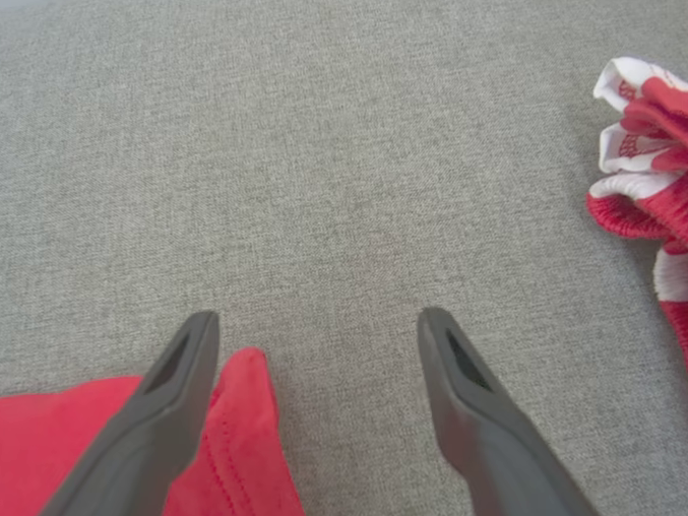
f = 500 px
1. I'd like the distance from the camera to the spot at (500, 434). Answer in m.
It's 0.074 metres away.
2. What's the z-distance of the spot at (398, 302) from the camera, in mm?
That's 164 millimetres.
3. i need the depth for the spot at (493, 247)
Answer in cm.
I'd say 17.1 centimetres.
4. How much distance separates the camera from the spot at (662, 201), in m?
Around 0.140 metres.
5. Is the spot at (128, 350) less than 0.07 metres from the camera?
No.
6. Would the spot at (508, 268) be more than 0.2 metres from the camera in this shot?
No.
